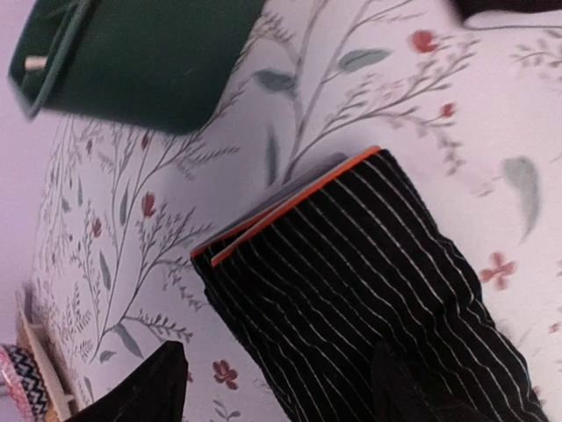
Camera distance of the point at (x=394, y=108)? 10.0 centimetres
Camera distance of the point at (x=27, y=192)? 27.8 centimetres
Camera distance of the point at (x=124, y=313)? 18.0 centimetres
